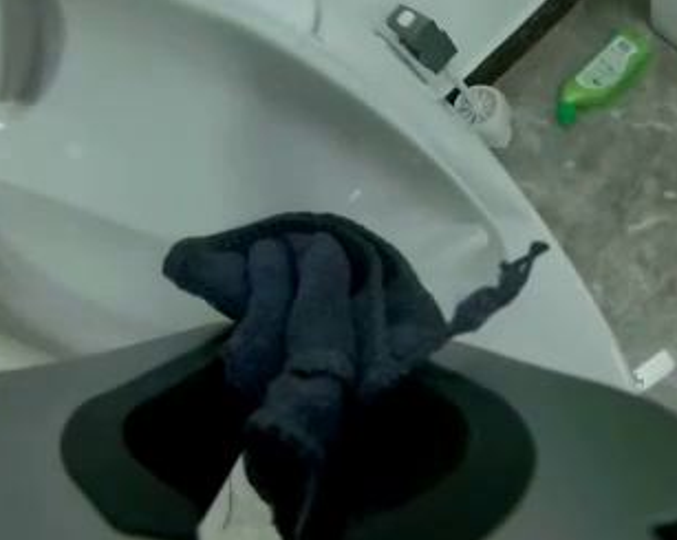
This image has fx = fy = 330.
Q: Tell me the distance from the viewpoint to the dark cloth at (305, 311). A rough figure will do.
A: 10 cm, roughly.
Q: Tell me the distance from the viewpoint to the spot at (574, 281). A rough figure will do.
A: 23 cm, roughly.
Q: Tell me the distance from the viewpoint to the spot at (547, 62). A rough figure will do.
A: 56 cm, roughly.
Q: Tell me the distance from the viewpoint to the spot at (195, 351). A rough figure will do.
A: 9 cm, roughly.
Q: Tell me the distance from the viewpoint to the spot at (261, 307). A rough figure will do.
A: 10 cm, roughly.
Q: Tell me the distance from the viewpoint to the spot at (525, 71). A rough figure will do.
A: 59 cm, roughly.
